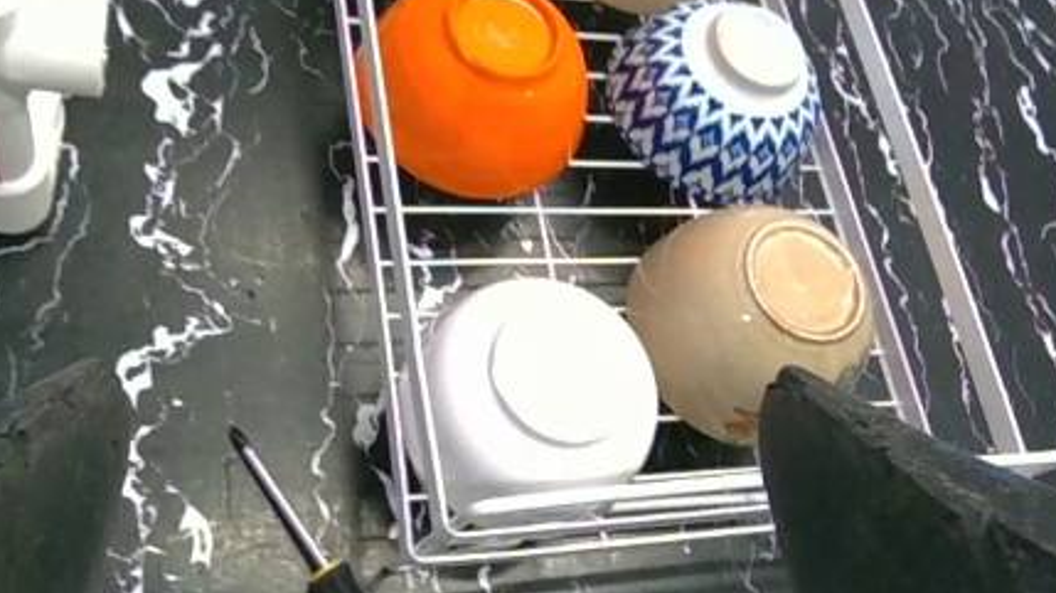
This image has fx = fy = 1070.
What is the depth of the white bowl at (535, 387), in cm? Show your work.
Actual size ≈ 8.4 cm
Opposite edges: (514, 279), (562, 488)
Size in pixels = sqrt((562 - 514)^2 + (488 - 279)^2) = 214 px
Depth = focal length * actual size / size in pixels = 1070 * 8.4 / 214 = 42.0 cm
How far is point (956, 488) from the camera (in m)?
0.095
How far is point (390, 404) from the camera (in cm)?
42.3
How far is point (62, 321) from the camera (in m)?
0.468
